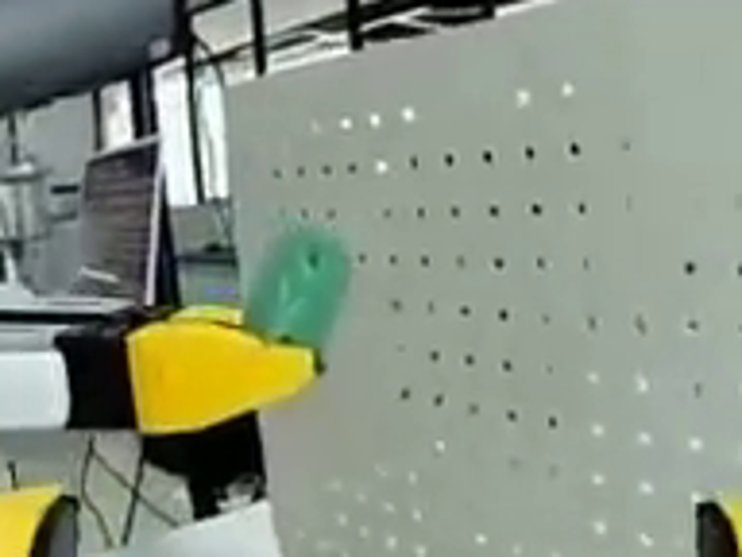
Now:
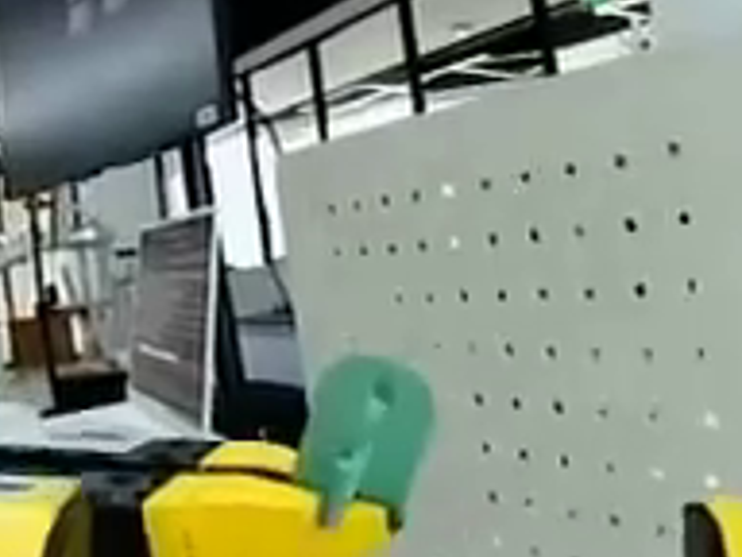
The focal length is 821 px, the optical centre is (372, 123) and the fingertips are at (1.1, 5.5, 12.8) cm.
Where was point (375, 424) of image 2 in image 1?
[307, 283]
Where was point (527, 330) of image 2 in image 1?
[468, 245]
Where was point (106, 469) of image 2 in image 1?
[95, 321]
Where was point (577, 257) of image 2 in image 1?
[519, 178]
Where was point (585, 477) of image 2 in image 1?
[523, 379]
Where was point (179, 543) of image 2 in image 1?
[153, 367]
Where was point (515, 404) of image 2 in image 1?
[459, 312]
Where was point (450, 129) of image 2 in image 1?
[398, 61]
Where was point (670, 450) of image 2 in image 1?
[600, 354]
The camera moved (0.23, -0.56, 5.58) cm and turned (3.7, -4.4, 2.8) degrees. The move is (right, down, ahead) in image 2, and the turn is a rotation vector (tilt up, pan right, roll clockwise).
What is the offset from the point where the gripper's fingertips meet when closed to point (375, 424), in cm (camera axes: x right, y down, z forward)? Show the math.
In image 1: (307, 283)
Lens distortion: too large to triangulate
Depth ~ 16.4 cm
Right of the camera ~ 0.1 cm
Down from the camera ~ 6.3 cm
From the fingertips = (right, down, depth) - fingertips = (0.1, 6.3, 16.4) - (1.1, 5.5, 12.8) = (-1.0, 0.8, 3.6) cm
Between the fingers? no
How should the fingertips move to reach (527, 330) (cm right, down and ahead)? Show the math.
In image 1: (468, 245)
Lens distortion: too large to triangulate
Depth ~ 35.5 cm
Right of the camera ~ 7.0 cm
Down from the camera ~ 9.3 cm
From the fingertips = (right, down, depth) - fingertips = (7.0, 9.3, 35.5) - (1.1, 5.5, 12.8) = (5.9, 3.8, 22.7) cm
Between the fingers? no
